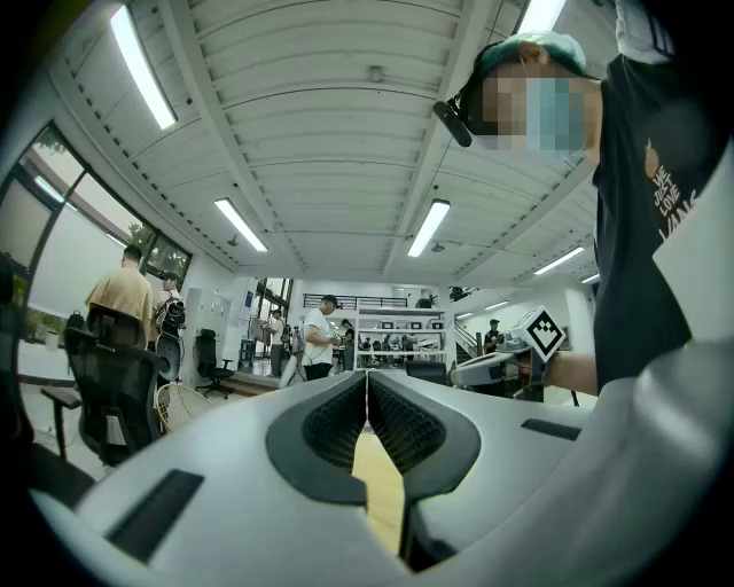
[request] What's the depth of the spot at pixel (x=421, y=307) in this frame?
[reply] 3.80 meters
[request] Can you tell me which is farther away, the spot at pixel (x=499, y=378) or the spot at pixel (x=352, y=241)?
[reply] the spot at pixel (x=352, y=241)
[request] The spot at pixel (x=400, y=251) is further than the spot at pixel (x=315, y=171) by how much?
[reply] 1.72 meters
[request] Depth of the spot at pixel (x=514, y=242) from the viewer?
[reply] 2.52 meters
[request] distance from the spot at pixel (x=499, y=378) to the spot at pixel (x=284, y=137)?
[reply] 2.25 meters
